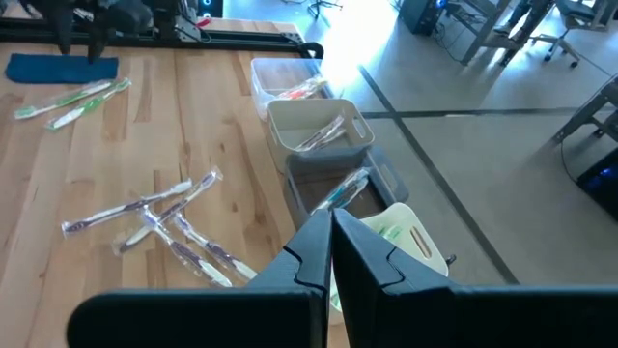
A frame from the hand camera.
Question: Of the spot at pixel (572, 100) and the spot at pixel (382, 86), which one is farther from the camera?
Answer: the spot at pixel (572, 100)

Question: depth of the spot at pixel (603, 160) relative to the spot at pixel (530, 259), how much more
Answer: 1.4 ft

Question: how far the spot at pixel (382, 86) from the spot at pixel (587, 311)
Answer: 8.9 ft

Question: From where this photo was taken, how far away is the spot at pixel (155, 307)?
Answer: 0.1 ft

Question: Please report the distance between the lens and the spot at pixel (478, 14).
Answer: 10.4 ft

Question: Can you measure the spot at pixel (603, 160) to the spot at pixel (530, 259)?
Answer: 3.5 ft

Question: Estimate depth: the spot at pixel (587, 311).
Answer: 0.1 ft

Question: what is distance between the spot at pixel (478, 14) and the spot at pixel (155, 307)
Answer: 12.9 ft

